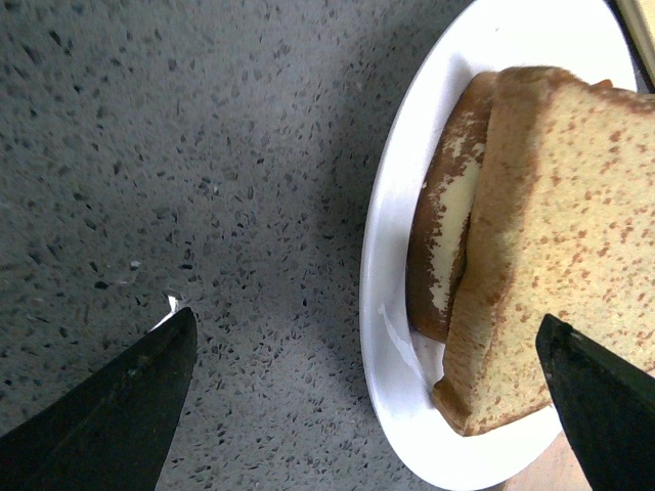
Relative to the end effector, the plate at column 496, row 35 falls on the right.
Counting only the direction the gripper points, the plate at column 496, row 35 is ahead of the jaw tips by 0.065 metres.
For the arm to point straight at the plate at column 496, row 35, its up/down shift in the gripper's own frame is 0.062 metres up.
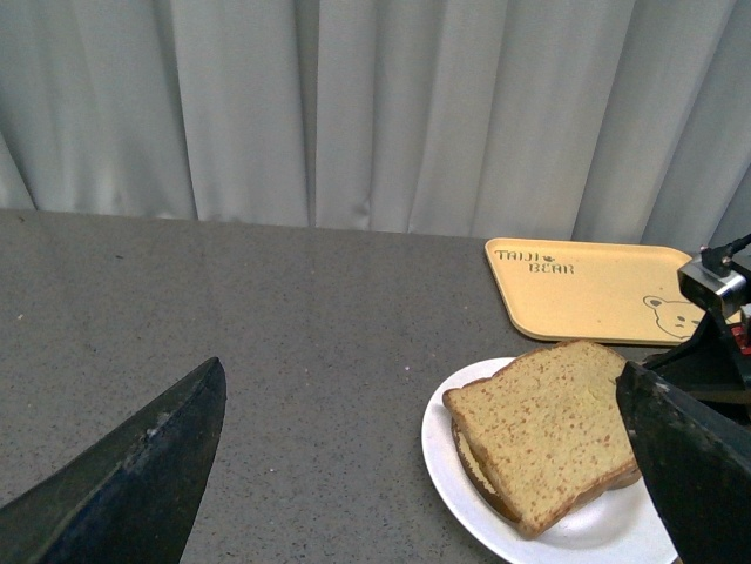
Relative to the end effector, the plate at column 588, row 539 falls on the right.
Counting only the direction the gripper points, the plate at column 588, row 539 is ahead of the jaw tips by 0.114 metres.
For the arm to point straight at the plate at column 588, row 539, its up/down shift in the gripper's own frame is 0.246 metres down.
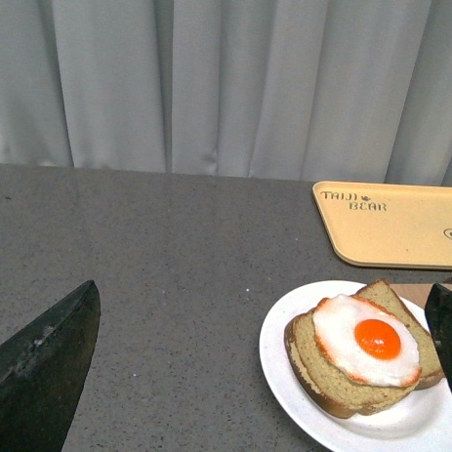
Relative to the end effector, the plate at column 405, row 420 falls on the right.
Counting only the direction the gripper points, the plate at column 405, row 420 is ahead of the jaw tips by 0.127 metres.
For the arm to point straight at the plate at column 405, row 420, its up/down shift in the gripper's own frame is 0.250 metres down.
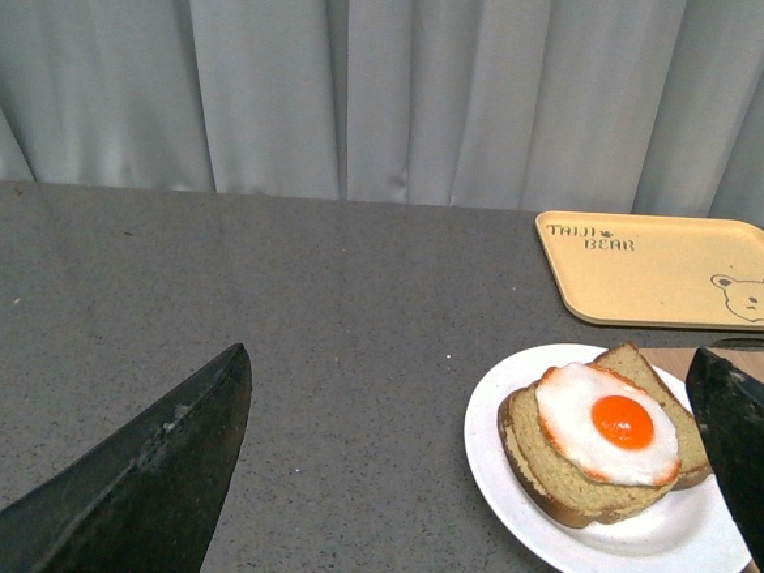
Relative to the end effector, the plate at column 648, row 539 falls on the right.
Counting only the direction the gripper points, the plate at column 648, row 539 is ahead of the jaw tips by 0.120 metres.
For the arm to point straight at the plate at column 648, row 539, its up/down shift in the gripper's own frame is 0.249 metres down.
